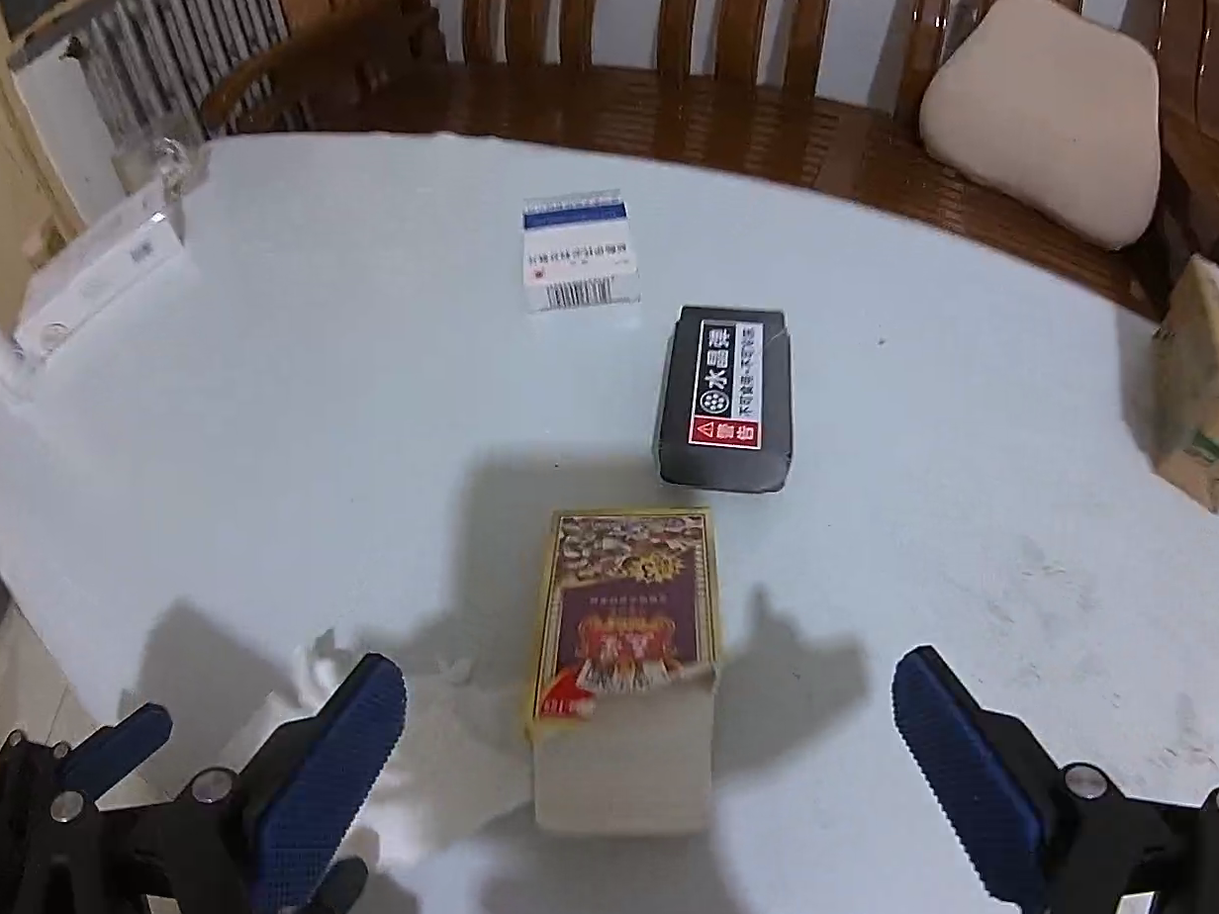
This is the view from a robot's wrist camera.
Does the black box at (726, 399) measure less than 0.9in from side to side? No.
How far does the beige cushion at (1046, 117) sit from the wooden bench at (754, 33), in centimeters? 54.5cm.
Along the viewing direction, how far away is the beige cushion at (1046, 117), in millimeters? 665mm.
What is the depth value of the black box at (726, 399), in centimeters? 24.5cm.
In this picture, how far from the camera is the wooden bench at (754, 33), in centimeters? 88.4cm.
